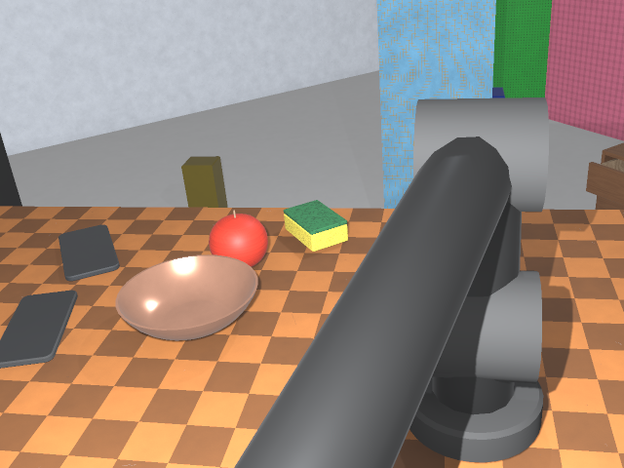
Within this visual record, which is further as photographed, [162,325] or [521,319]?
[162,325]

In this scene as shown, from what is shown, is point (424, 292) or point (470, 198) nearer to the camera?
point (424, 292)

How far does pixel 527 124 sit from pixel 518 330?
0.550 feet

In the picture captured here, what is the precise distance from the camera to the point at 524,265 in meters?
0.904

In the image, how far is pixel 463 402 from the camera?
612 millimetres

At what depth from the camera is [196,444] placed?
2.167 feet

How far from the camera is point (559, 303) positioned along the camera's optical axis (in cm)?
81.9

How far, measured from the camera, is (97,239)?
1061 millimetres

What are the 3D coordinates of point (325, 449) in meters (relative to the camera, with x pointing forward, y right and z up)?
(0.343, 0.007, -0.108)

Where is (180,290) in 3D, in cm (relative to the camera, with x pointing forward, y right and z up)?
(89.6, -17.1, -7.3)

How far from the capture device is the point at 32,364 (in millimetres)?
798

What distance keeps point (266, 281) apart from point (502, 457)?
0.416 metres

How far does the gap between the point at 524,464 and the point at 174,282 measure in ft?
1.618

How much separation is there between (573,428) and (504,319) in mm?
159

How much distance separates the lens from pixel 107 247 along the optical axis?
1.034 metres

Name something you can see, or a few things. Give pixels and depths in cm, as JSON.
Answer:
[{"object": "phone", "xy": [34, 330], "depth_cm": 84.8}, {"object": "bowl", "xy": [187, 296], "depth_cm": 89.3}, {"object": "sponge", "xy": [316, 225], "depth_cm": 98.3}]

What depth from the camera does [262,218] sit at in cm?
109.8

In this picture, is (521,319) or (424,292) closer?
(424,292)
